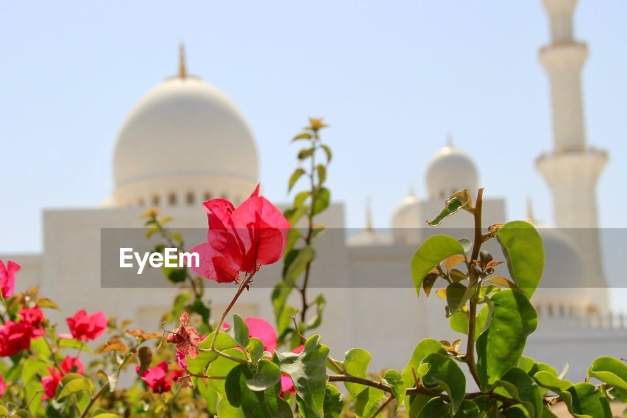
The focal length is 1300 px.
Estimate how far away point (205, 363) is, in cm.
70.0
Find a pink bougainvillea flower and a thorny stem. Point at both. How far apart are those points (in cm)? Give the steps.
Pink bougainvillea flower: at (241, 238), depth ≈ 67.3 cm
Thorny stem: at (471, 282), depth ≈ 67.2 cm
Difference across the image ≈ 12.1 cm
Depth difference = 67.3 - 67.2 = 0.1 cm
Total distance = sqrt(difference across the image^2 + depth difference^2) = sqrt(12.1^2 + 0.1^2) = 12.1 cm
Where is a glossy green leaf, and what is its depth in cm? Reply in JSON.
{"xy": [505, 334], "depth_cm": 67.9}
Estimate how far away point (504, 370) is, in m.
0.677
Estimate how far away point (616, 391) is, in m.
0.721
